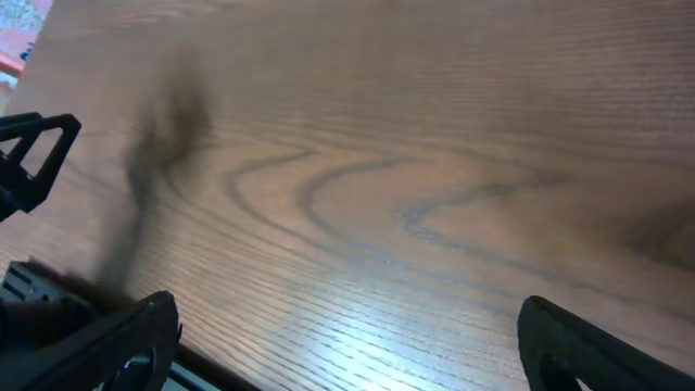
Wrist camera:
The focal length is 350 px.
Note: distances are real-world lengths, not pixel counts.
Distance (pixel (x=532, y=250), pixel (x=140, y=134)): 45.9 cm
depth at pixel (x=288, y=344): 27.5 cm
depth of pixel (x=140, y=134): 45.1 cm
